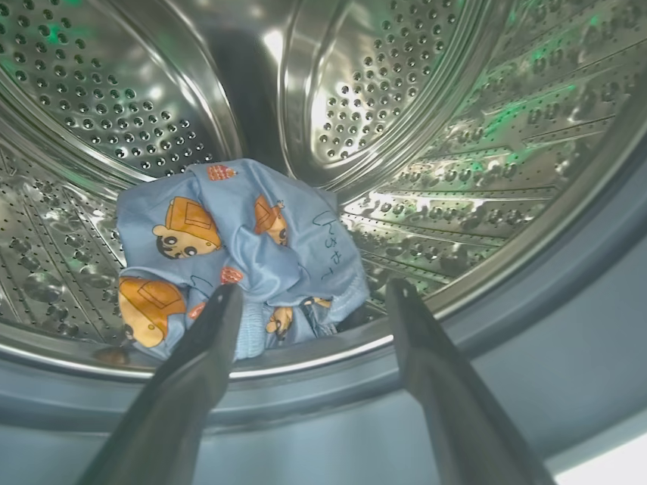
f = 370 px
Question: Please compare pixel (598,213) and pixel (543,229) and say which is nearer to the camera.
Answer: pixel (598,213)

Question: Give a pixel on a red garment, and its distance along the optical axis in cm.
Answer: Can't see any red garment.

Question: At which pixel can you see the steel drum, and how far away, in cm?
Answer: (66,73), 34.4 cm

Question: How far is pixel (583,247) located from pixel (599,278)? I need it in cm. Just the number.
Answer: 1.6

